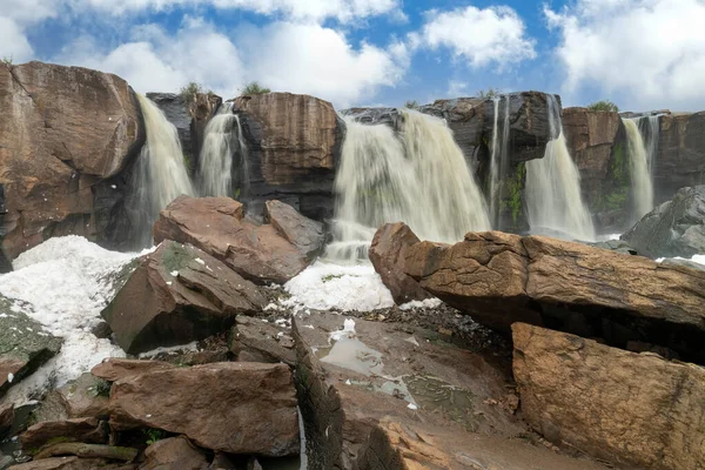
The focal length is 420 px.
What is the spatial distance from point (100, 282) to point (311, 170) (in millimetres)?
7466

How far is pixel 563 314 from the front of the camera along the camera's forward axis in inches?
181

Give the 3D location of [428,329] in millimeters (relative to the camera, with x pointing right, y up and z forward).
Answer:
(1166, -1455, 6480)

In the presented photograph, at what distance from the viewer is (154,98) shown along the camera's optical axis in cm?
1380

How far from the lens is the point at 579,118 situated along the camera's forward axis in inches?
767

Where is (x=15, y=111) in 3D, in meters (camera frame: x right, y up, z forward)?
(-8.07, 2.97, 10.09)

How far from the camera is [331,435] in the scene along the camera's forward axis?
4.27 m

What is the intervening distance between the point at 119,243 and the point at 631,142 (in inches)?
902

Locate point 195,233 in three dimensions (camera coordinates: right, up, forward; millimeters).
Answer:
(-3625, 41, 9734)

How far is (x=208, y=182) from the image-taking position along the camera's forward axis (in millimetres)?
13984

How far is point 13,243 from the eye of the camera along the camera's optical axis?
394 inches

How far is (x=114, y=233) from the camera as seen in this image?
12422 mm

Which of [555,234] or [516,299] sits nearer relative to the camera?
[516,299]

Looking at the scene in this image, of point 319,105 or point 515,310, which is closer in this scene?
point 515,310

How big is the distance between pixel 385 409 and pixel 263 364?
1546mm

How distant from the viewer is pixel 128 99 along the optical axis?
12.0 meters

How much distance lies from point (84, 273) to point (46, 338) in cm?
260

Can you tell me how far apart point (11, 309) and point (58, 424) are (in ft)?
10.5

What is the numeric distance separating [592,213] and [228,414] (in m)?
21.4

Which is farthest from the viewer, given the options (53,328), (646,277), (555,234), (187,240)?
(555,234)

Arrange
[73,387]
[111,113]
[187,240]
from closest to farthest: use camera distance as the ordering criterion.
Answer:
[73,387]
[187,240]
[111,113]

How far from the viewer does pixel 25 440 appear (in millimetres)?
4508

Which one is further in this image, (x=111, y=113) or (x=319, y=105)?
(x=319, y=105)
